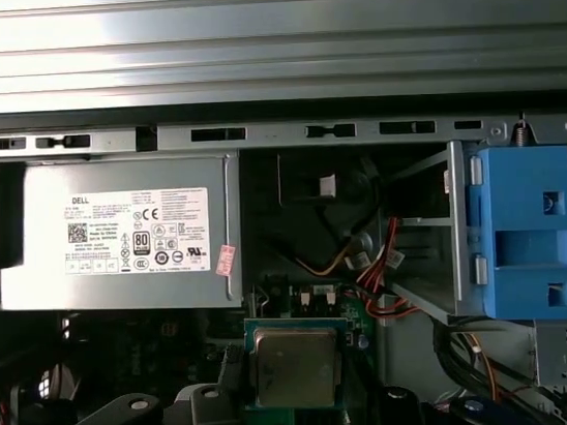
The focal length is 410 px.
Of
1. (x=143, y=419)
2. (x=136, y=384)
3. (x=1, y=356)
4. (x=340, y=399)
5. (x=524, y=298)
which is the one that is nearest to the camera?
(x=143, y=419)

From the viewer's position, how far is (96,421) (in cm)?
9.3

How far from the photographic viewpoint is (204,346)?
344 mm

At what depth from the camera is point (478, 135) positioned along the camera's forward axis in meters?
0.201

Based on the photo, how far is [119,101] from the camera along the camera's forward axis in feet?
1.213

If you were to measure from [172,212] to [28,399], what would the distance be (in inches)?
5.24

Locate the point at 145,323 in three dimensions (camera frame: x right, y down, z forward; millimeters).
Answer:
(-118, 95, 346)

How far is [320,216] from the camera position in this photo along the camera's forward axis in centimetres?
35.9

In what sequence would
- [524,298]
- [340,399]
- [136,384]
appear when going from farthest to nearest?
[136,384] > [524,298] > [340,399]

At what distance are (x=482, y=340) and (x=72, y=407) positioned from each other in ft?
1.080

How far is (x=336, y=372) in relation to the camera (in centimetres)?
15.0

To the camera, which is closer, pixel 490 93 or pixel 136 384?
pixel 490 93

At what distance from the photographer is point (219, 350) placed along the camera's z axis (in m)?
0.343

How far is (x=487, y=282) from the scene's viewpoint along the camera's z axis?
19.9 cm

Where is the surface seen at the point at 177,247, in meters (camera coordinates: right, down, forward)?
(-0.055, 0.018, 0.209)

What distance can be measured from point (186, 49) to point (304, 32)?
4.28 inches

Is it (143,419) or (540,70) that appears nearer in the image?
(143,419)

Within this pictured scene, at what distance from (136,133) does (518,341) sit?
0.357m

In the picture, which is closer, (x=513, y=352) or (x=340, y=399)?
(x=340, y=399)

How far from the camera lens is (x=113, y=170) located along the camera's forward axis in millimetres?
210

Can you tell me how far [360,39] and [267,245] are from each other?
0.666 ft

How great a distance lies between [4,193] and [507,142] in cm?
25.4

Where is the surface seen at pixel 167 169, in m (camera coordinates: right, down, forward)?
(-0.060, -0.023, 0.210)
